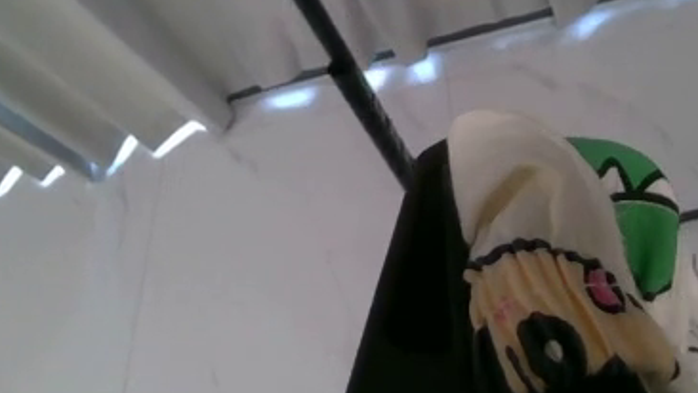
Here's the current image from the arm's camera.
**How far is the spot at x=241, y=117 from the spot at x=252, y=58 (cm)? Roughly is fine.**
I get 17 centimeters.

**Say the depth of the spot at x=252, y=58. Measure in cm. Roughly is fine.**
Maybe 162 centimeters.

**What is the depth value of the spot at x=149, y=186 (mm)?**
That's 1698 millimeters.

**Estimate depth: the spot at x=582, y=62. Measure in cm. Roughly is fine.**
It's 138 centimeters away.

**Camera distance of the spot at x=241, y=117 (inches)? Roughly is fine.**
67 inches.

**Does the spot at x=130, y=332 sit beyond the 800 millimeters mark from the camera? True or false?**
true

